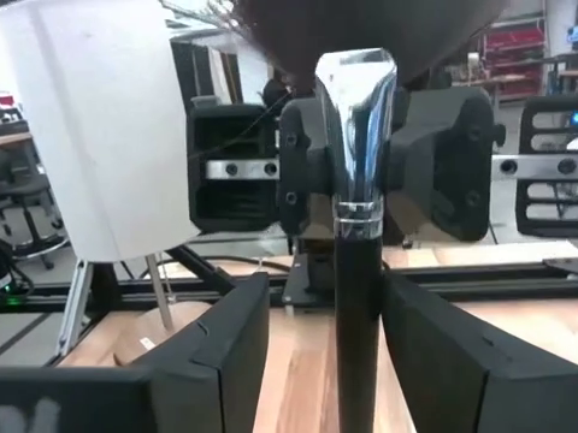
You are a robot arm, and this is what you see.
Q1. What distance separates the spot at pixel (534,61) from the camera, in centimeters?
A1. 422.4

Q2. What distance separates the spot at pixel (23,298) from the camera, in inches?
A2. 27.1

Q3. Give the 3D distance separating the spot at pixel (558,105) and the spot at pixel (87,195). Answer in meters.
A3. 0.380

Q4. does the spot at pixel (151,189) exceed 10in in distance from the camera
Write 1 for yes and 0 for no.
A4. 1

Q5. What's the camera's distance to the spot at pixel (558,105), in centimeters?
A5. 15.6

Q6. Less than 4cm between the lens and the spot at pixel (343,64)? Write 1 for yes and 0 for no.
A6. 0

